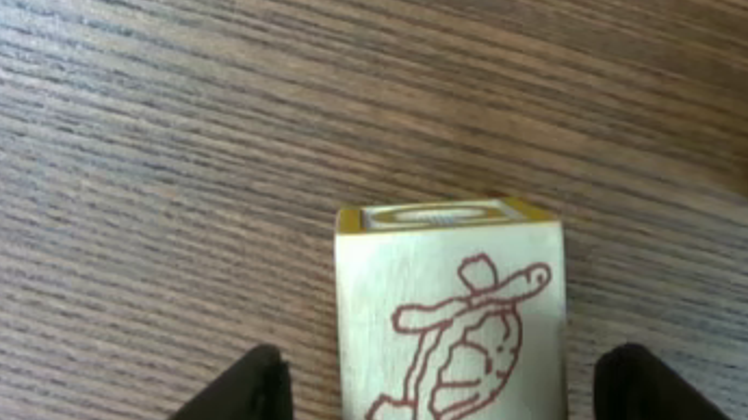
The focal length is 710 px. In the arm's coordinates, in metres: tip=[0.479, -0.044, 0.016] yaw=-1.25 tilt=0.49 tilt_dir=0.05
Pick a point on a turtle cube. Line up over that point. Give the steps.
Turtle cube: at (452, 330)
Going straight down, the gripper lands at: (449, 382)
Error right in the image: about 0.000 m
Error up in the image: about 0.009 m
Image right, in the arm's axes = (cos(yaw), sin(yaw)) = (cos(-1.25), sin(-1.25)) = (0.315, -0.949)
Image up, in the arm's axes = (-sin(yaw), cos(yaw)) = (0.949, 0.315)
Move = error right * image right + error up * image up = 0.000 * (0.315, -0.949) + 0.009 * (0.949, 0.315) = (0.009, 0.003) m
New position = tip + move = (0.479, -0.044) + (0.009, 0.003) = (0.488, -0.041) m
Length of the move = sqrt(0.009^2 + 0.003^2) = 0.009 m
Lined up to begin with (within 0.02 m)? 0.009 < 0.02, so yes
